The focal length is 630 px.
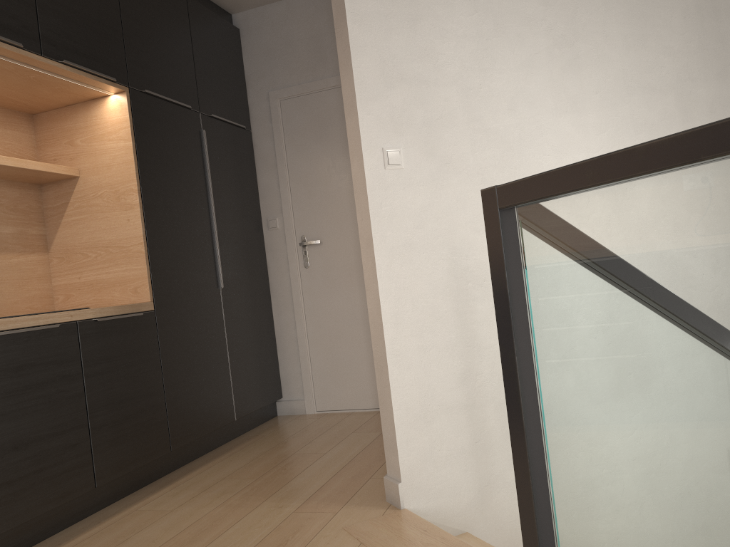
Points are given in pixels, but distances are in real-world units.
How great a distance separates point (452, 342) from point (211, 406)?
1.61m

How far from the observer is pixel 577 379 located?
1191 millimetres

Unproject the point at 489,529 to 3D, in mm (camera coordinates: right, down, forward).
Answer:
(476, 982, 2422)

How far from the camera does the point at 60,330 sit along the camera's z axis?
251cm

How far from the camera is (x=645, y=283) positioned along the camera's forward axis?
103 cm

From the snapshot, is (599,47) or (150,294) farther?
(150,294)

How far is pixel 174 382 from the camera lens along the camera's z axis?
10.3 feet

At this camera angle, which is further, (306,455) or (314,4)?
(314,4)

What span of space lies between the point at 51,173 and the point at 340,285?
69.8 inches

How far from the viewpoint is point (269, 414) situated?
4.10 metres

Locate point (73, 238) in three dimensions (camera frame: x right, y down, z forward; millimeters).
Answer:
(-1467, -178, 3186)

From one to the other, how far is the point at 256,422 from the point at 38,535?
166cm

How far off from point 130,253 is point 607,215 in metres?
2.52

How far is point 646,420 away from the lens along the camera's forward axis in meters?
1.06

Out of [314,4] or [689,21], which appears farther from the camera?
[314,4]

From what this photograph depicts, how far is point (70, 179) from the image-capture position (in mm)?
3180

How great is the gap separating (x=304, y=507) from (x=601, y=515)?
1475 millimetres

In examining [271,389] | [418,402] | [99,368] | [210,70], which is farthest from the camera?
[271,389]

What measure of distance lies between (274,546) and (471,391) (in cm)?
90

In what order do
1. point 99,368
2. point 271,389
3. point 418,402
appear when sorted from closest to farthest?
point 418,402 < point 99,368 < point 271,389

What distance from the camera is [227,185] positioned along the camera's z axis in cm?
383

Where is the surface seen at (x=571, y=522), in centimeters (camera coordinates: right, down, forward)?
(41, 49, 125)

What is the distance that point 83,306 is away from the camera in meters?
3.18
